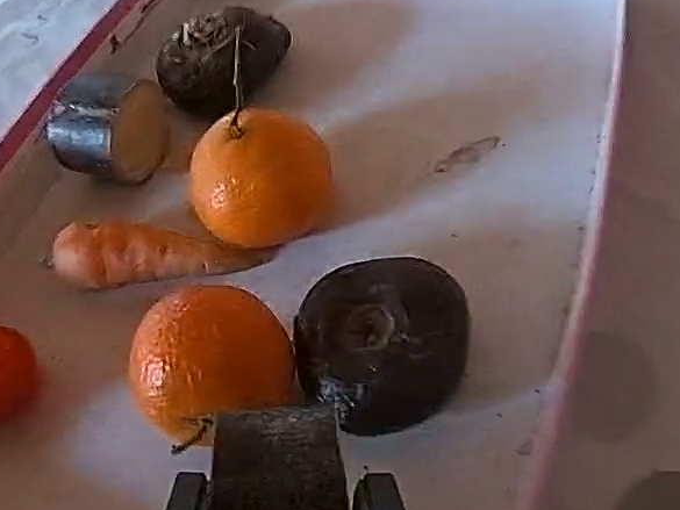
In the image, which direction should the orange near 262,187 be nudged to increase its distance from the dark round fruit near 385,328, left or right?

Left

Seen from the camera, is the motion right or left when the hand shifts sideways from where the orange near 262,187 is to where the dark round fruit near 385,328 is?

Right

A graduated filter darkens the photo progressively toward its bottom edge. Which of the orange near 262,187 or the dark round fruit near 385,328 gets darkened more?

The dark round fruit

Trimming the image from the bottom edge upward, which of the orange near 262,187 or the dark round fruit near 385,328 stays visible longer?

The orange

